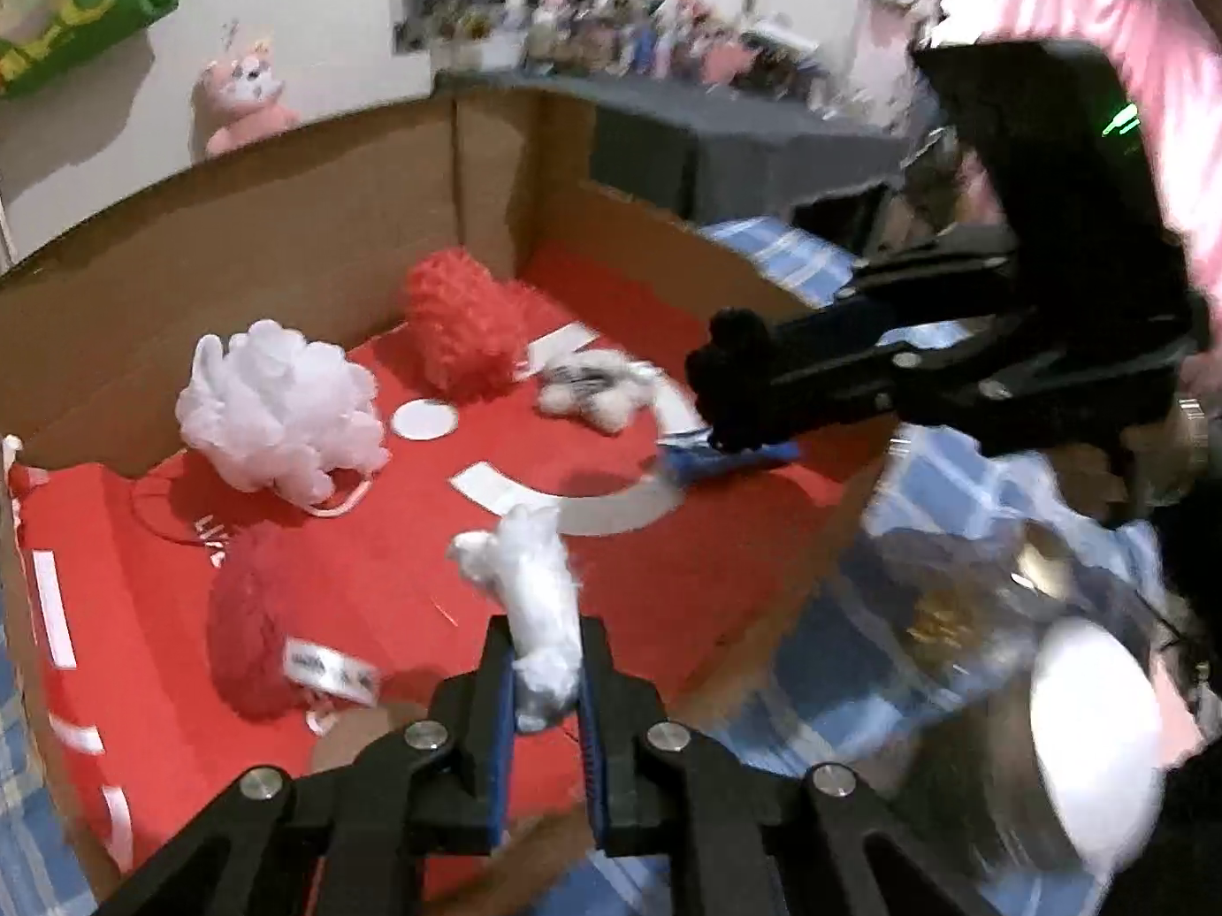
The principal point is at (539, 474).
With the camera at the origin and axes x right, y up, z backward, what are the coordinates of the white cotton tuft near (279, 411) in cm?
Answer:
(-10.1, 3.2, -18.8)
Roughly where is the red yarn ball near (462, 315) relative to the camera, in cm? Use x right, y up, z backward for the axes and give x, y, z.
Answer:
(-4.0, 8.9, -25.5)
